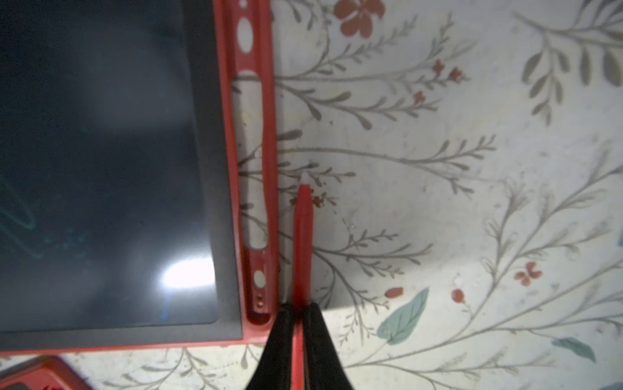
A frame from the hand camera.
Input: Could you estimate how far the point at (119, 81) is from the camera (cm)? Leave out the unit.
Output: 6.6
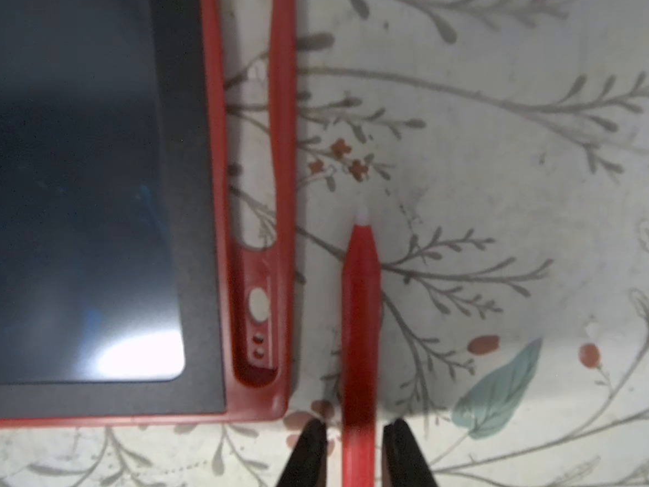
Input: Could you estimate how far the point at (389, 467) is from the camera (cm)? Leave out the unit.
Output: 8.3
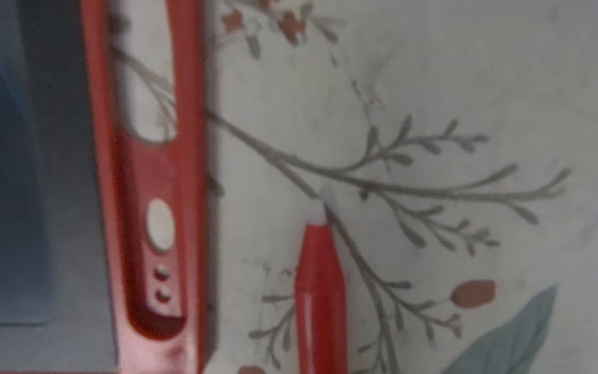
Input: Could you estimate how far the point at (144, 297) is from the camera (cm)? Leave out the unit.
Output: 8.5
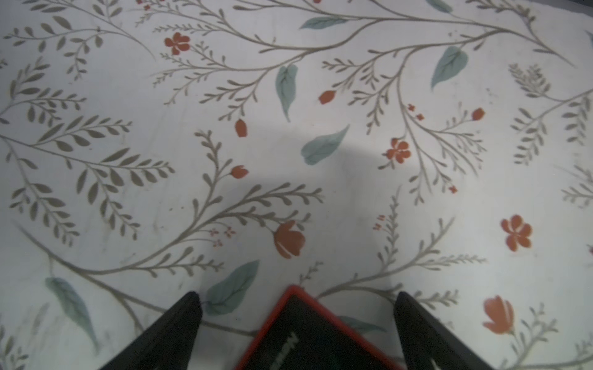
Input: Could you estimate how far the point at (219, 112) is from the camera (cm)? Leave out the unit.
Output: 11.7
